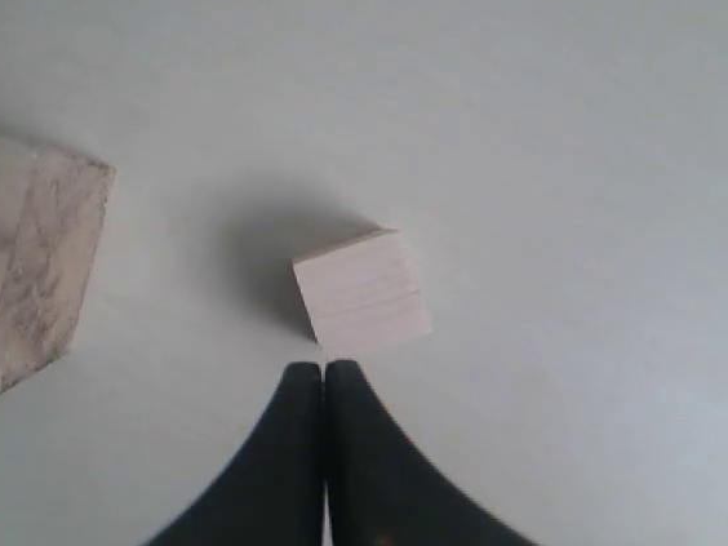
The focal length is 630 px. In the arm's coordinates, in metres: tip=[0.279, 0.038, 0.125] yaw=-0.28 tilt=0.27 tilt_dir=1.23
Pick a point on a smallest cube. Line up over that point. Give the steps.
Smallest cube: pixel (359, 289)
Where the gripper would land: (307, 303)
Error right in the picture ≈ 0.018 m
Error up in the picture ≈ 0.005 m
Picture right, in the arm's axes = (cos(yaw), sin(yaw)) = (cos(-0.28), sin(-0.28)) = (0.961, -0.276)
Picture up, in the arm's axes = (-sin(yaw), cos(yaw)) = (0.276, 0.961)
Move = error right · picture right + error up · picture up = 0.018 · (0.961, -0.276) + 0.005 · (0.276, 0.961) = (0.019, 0.000) m
Goal = tip + move = (0.279, 0.038) + (0.019, 0.000) = (0.298, 0.038) m
Length of the move = √(0.019² + 0.000²) = 0.019 m
Lined up already (within 0.02 m)? 0.019 < 0.02, so yes
